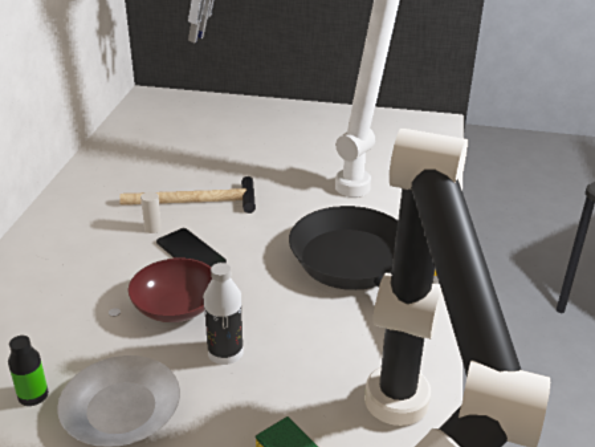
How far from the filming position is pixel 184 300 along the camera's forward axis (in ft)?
4.45

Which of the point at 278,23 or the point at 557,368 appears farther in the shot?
the point at 557,368

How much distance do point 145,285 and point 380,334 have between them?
0.43m

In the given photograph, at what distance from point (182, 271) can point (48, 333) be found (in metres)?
0.26

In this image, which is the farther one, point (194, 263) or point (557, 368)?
point (557, 368)

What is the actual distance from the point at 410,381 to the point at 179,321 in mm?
411

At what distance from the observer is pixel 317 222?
152.8cm

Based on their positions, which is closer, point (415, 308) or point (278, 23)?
point (415, 308)

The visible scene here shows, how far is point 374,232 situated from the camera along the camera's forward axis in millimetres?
1533

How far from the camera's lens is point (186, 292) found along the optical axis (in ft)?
4.51

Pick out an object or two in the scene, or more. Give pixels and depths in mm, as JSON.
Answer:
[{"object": "bottle", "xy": [223, 317], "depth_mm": 1175}, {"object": "hammer", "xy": [202, 195], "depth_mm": 1616}, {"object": "pan", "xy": [345, 246], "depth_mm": 1500}]

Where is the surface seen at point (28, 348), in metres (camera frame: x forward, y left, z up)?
(1.109, 0.395, -0.183)

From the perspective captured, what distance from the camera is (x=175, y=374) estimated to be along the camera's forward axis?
1213 mm

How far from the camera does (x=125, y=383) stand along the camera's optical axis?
1190 mm

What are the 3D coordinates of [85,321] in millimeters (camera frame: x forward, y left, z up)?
(1314, 369, -170)

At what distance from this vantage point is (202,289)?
137.1 cm

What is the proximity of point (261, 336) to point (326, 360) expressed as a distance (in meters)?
0.12

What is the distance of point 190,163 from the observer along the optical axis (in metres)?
1.77
